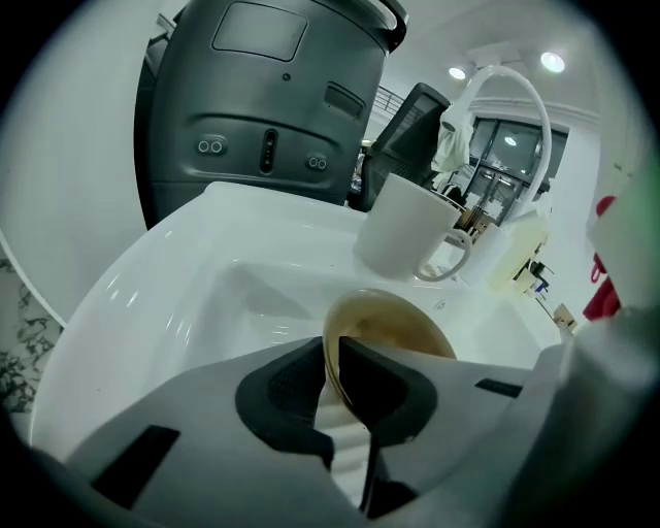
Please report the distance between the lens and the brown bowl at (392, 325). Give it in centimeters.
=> That's 13 cm.
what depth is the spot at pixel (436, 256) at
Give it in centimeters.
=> 27 cm from the camera.
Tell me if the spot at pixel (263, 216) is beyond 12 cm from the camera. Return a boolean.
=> True
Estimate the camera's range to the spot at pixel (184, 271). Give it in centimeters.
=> The camera is 9 cm from the spot at pixel (184, 271).
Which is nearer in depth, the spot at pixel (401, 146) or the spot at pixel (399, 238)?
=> Going with the spot at pixel (399, 238).
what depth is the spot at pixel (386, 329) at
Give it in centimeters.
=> 13 cm, roughly.
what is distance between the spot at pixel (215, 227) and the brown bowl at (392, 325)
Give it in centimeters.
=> 19 cm
